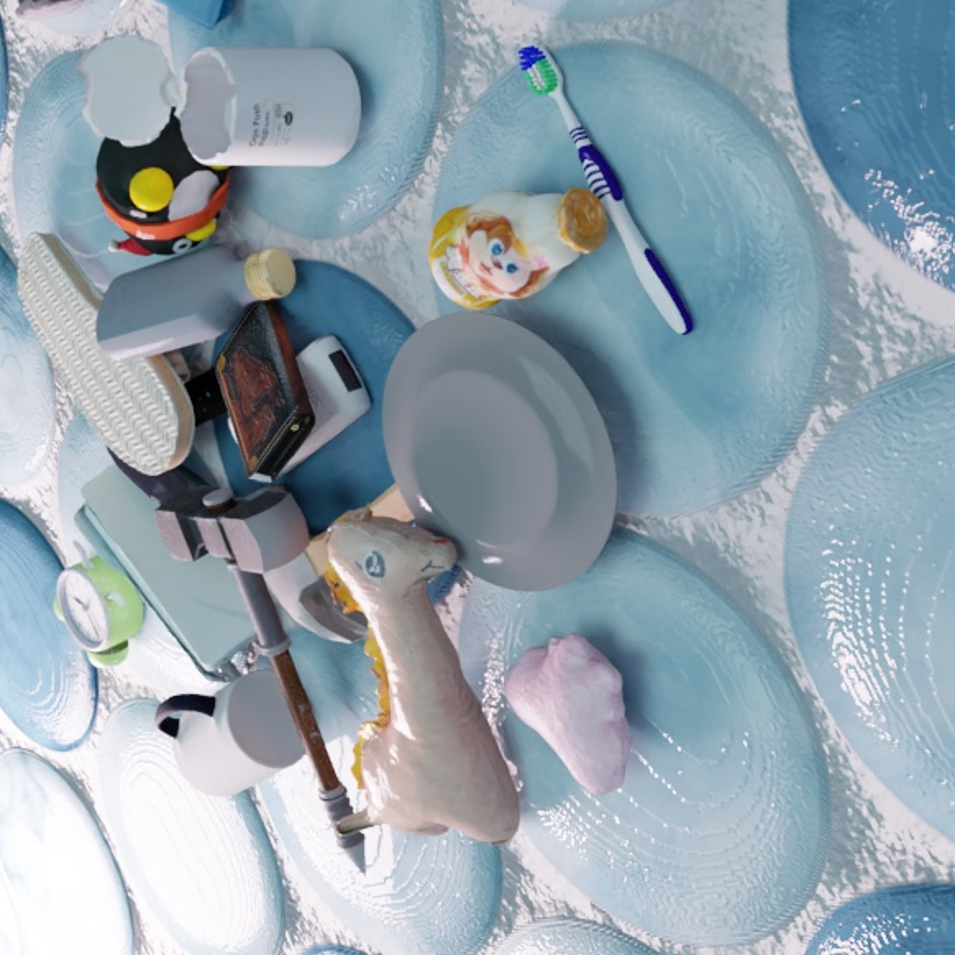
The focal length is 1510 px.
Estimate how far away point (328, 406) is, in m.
1.074
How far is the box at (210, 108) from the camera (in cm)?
96.6
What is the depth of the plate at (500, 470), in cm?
91.4
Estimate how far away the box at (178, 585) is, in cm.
124.7
